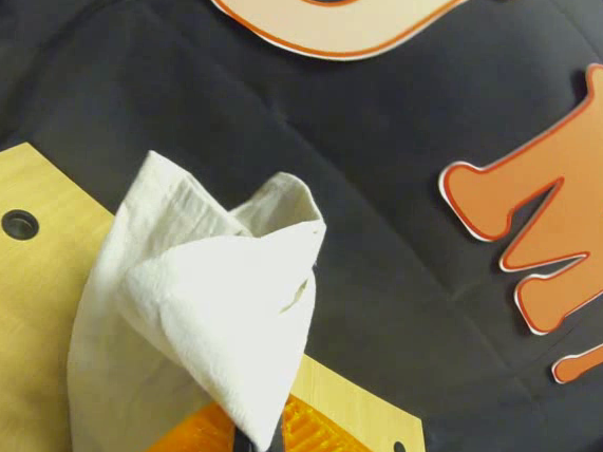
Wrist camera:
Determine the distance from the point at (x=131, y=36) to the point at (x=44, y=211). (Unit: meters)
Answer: 0.334
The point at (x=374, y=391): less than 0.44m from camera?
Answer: no
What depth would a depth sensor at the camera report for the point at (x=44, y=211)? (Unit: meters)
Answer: 0.422
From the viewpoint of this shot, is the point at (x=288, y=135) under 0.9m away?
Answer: yes
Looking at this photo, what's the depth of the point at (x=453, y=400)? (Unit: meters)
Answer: 0.527
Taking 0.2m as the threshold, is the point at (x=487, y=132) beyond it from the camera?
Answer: yes
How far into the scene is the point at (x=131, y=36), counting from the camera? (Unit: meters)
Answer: 0.357
